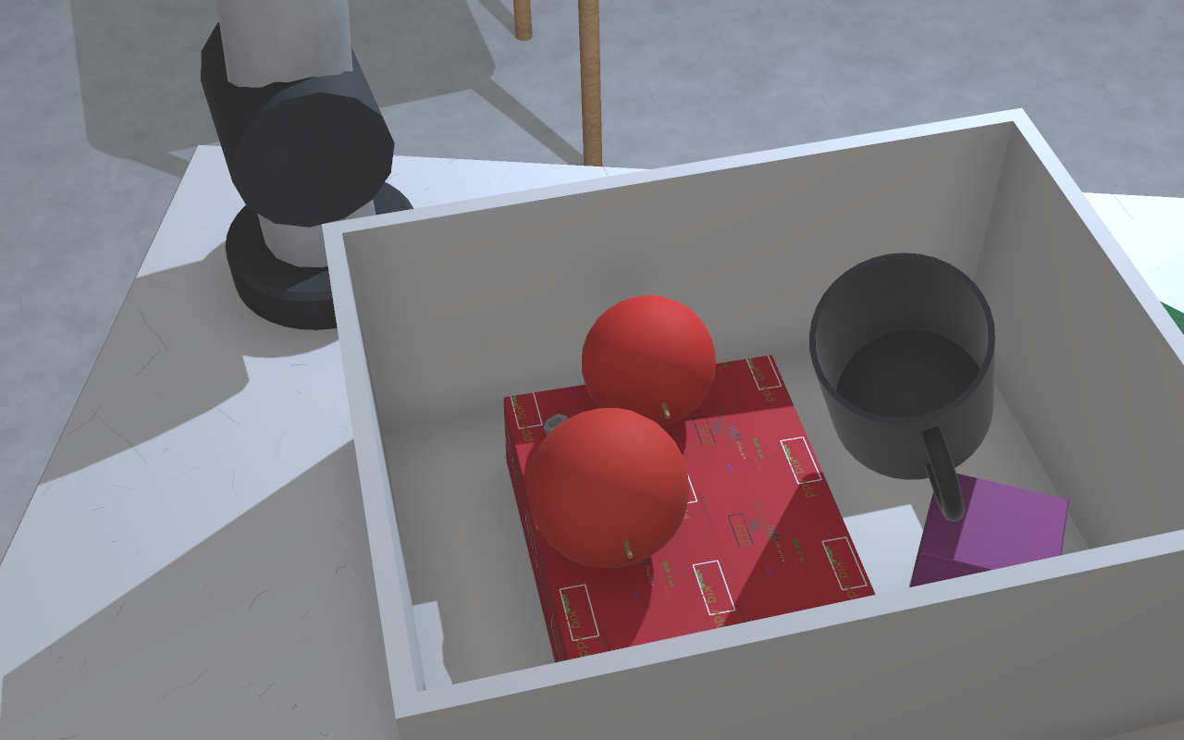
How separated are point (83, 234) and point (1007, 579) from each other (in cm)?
175.6

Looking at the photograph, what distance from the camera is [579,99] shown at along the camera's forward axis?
2.25 metres

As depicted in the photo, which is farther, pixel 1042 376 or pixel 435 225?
pixel 1042 376

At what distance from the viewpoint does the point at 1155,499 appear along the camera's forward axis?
2.367 feet

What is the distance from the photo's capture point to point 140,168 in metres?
2.16

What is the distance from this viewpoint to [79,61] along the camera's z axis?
235.6 cm

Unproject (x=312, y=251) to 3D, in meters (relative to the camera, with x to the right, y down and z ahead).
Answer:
(-0.182, -0.077, 0.920)

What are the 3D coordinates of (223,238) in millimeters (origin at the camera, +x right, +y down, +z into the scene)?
(-261, -93, 1004)

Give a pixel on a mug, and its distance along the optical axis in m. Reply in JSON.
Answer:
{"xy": [907, 367], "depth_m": 0.755}

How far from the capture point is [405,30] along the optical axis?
2.39 m

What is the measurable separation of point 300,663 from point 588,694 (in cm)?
25.0

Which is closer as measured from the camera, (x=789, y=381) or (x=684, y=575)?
(x=684, y=575)

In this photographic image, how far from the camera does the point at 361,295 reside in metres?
0.79

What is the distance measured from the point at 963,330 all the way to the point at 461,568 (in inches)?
12.08

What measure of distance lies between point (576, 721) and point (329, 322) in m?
0.42

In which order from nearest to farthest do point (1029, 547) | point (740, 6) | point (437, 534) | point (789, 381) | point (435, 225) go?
1. point (1029, 547)
2. point (435, 225)
3. point (437, 534)
4. point (789, 381)
5. point (740, 6)

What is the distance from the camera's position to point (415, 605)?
2.589ft

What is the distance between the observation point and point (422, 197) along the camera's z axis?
1.03 metres
